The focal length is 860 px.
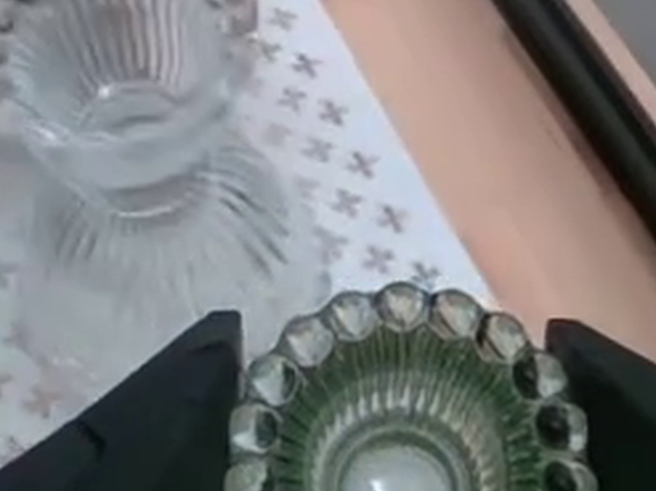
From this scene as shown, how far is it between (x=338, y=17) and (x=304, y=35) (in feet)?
0.569

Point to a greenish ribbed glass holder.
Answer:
[410, 481]

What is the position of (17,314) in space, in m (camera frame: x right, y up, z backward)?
(-0.067, -0.015, -0.184)

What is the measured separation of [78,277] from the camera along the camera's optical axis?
18.4 cm

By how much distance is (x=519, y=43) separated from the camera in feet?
1.233

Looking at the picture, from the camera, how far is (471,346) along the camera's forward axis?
90 millimetres

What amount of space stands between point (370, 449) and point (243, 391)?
0.014 meters

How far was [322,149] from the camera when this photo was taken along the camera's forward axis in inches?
7.82

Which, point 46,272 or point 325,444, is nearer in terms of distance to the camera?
point 325,444

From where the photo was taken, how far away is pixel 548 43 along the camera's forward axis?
373 millimetres

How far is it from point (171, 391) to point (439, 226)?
0.125 metres

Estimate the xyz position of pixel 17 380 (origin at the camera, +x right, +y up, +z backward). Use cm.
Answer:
(-6.5, -2.8, -17.9)

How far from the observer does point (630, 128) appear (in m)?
0.351

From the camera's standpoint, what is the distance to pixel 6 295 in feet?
0.611

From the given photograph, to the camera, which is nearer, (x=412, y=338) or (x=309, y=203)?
(x=412, y=338)

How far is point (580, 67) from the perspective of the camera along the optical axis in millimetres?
366

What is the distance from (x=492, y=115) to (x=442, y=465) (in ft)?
0.933

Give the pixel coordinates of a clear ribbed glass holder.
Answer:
(112, 70)

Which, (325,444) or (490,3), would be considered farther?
(490,3)
